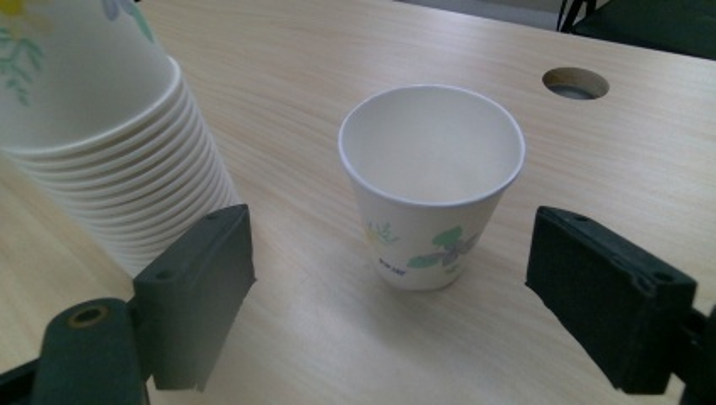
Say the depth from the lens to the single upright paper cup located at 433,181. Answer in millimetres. 198 mm
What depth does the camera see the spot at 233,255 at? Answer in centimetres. 8.4 cm
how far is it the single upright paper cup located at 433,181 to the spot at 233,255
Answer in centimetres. 13.6 cm
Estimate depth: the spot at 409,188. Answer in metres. 0.202 m
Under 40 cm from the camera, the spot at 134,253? yes
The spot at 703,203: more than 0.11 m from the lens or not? yes
